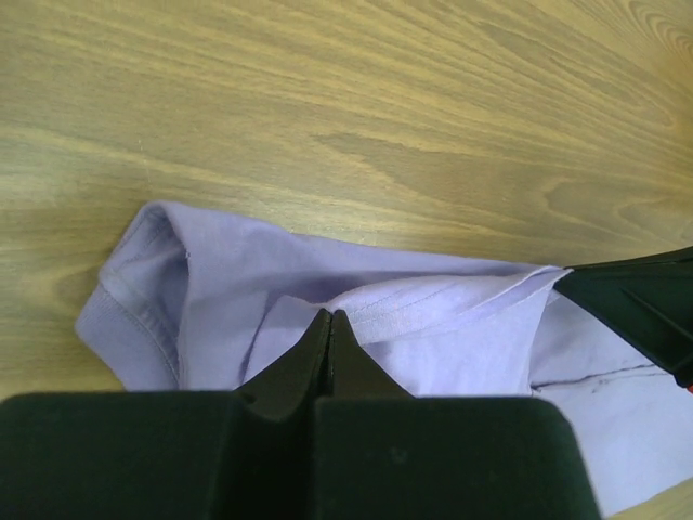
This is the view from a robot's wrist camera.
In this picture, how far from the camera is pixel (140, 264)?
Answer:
0.164 meters
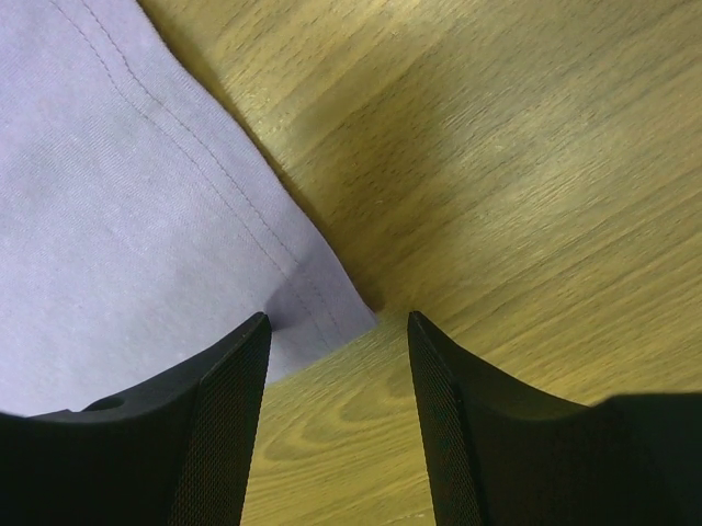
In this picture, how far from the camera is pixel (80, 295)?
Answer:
0.157 meters
